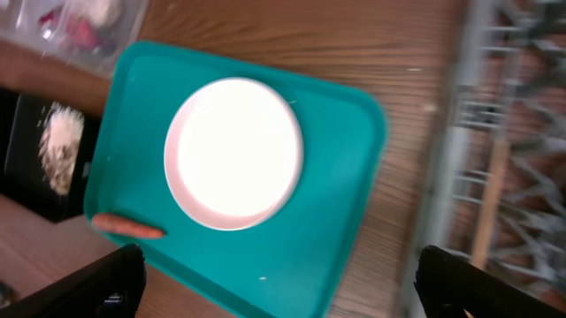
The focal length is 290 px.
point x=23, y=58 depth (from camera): 571 millimetres.
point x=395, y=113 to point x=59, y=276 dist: 610 millimetres.
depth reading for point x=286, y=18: 360 millimetres.
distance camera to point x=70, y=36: 504 millimetres.
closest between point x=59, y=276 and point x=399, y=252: Point x=399, y=252.
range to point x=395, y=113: 308 millimetres.
